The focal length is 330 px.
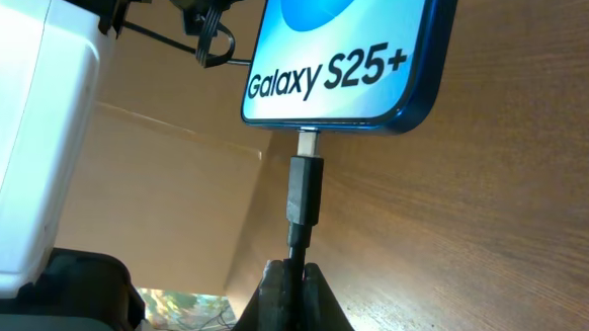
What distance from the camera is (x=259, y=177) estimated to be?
2.911ft

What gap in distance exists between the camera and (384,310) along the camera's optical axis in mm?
397

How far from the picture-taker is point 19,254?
0.206 meters

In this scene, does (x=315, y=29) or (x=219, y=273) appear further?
(x=219, y=273)

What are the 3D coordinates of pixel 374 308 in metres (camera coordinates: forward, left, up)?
(0.411, -0.101, -0.178)

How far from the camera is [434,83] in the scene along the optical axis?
6.6 cm

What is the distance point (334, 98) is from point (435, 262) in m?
0.331

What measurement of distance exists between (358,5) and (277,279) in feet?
0.227

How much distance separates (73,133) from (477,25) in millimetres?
429

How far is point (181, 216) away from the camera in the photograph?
0.830 meters

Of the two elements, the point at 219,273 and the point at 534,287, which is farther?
the point at 219,273

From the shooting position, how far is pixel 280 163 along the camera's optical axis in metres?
0.781

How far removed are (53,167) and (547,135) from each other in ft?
1.266

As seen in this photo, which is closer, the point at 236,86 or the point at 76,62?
the point at 76,62

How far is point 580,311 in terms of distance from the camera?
0.239m

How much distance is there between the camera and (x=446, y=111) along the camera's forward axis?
1.291 feet

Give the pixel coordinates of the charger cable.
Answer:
(300, 249)

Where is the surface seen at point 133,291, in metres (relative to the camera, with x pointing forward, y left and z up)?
(0.295, 0.143, -0.112)
